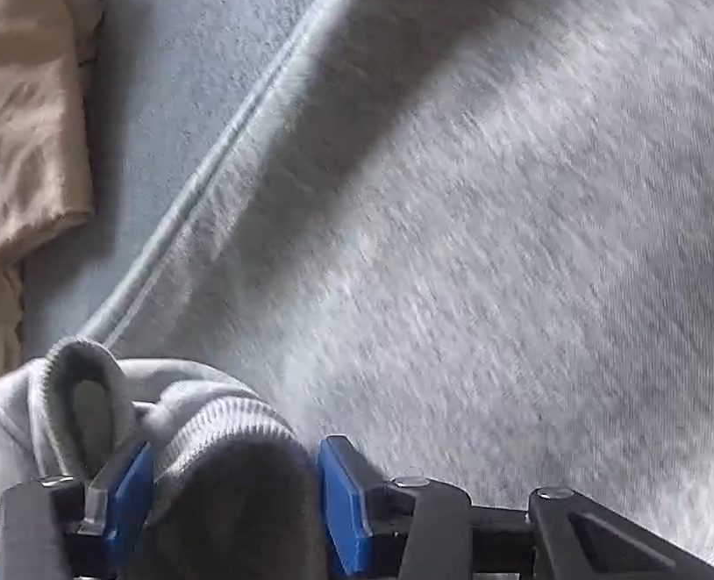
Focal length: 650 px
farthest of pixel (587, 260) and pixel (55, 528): pixel (587, 260)
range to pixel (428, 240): 0.15 m
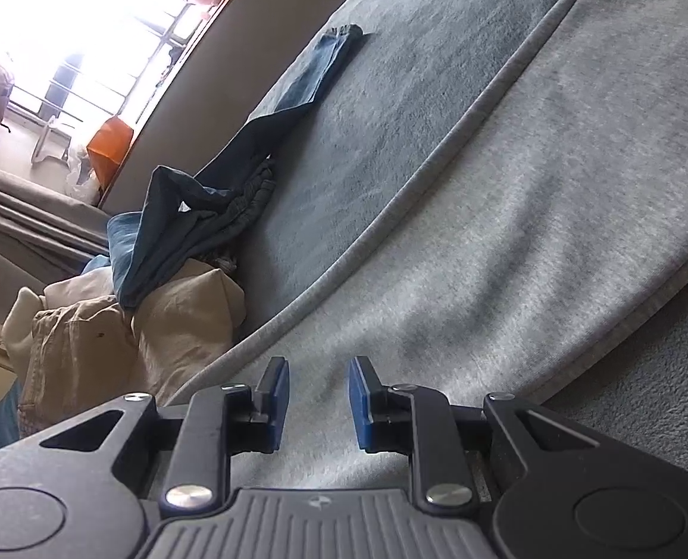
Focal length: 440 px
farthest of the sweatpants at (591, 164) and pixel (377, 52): pixel (377, 52)
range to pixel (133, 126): 1.70 m
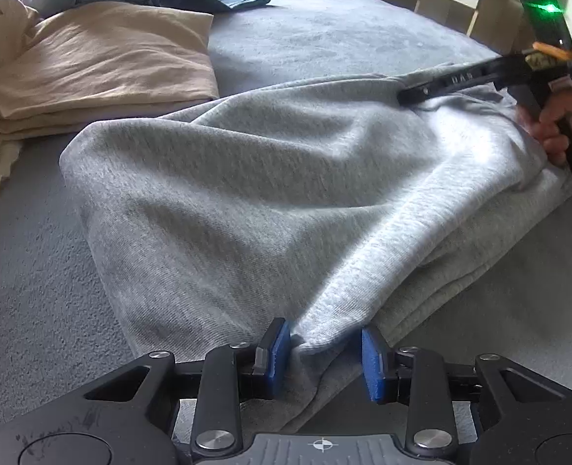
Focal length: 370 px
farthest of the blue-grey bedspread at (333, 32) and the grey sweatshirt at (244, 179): the blue-grey bedspread
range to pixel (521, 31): 1.27 m
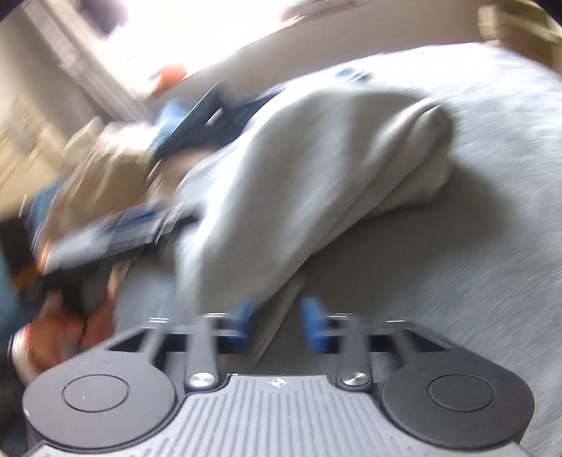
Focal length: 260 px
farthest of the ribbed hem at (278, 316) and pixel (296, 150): the ribbed hem at (278, 316)
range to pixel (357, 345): 0.08 m
